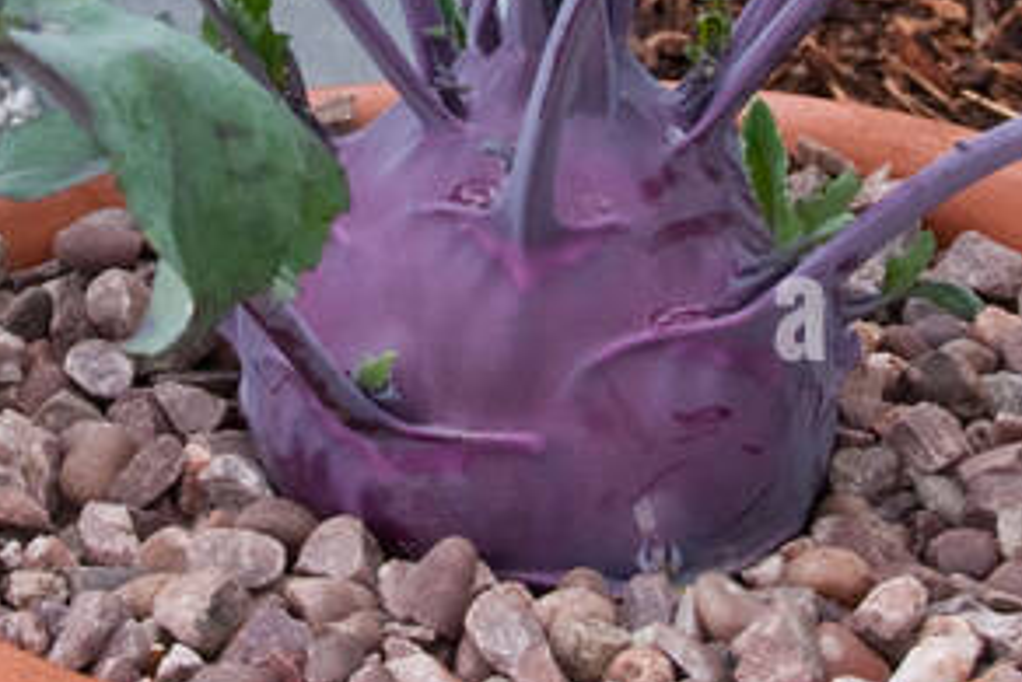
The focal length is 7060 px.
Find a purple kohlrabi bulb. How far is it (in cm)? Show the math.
Location: (554, 344)
Edges: (243, 327), (838, 393)
Apparent size = √((838 − 243)² + (393 − 327)²) = 599 px
True size ≈ 9.3 cm
Distance from the camera = focal length × true size / apparent size = 7060 × 9.3 / 599 = 109.6 cm
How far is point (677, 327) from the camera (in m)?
1.086
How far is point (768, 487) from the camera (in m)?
1.108
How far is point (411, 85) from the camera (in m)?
1.110
